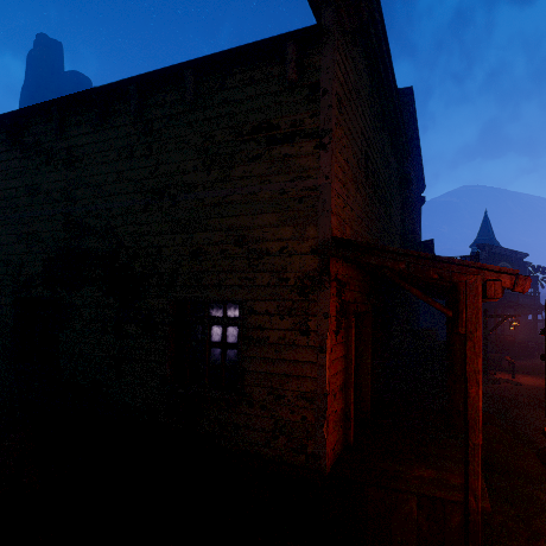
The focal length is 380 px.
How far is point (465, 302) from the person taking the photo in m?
4.40

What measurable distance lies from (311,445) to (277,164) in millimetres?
4072

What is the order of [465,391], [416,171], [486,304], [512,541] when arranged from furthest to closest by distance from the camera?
[486,304], [416,171], [512,541], [465,391]

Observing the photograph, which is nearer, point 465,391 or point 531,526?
point 465,391

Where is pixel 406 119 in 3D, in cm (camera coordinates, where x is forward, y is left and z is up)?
(1764, -615, 700)

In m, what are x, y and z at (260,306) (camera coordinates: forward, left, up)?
(5.64, 0.17, -0.51)

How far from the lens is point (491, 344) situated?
25.6 metres

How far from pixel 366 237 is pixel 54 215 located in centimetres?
631

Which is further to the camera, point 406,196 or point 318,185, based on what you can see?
point 406,196

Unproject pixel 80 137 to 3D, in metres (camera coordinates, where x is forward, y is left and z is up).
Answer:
(7.54, 3.73, 2.63)

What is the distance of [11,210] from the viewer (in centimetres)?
824

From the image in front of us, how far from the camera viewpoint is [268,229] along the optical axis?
5.70 meters

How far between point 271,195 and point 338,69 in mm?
2212

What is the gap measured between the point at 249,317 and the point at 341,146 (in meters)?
3.02

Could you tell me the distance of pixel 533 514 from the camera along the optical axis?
230 inches

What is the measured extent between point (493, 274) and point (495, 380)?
15.6 m

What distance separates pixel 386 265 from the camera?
4.81 m

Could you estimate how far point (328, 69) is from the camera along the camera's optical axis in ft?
18.1

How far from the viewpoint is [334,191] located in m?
5.46

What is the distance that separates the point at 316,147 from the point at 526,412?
11831 millimetres

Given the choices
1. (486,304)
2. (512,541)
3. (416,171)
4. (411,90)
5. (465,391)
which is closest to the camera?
(465,391)

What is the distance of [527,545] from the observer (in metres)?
4.61

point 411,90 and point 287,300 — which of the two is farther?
point 411,90
